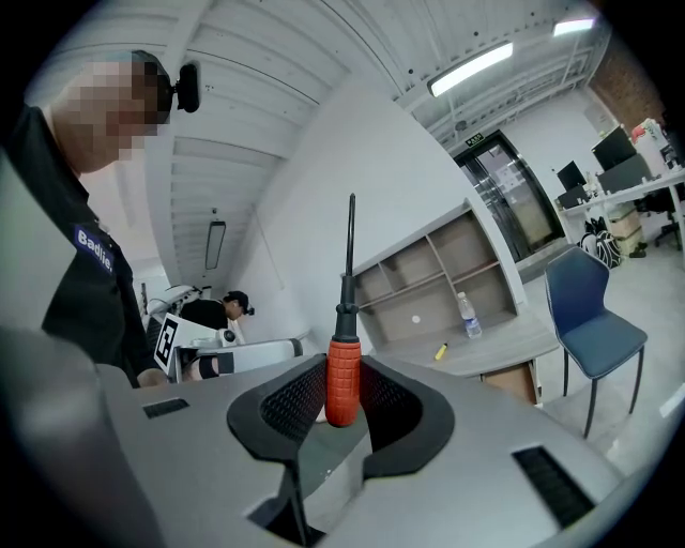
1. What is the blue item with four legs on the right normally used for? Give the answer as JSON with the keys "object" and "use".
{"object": "chair", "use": "sitting on"}
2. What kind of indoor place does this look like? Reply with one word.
Workspace
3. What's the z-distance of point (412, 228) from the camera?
The camera is 88.8 cm from point (412, 228).
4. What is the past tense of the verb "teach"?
The past tense of "teach" is "taught".
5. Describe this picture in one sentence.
A gripper holds a screwdriver with a red and black handle upright in a white-walled room, with two people on the left and a desk with shelves and a blue chair on the right.
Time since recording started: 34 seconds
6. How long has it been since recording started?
It has been 34 seconds since recording started.
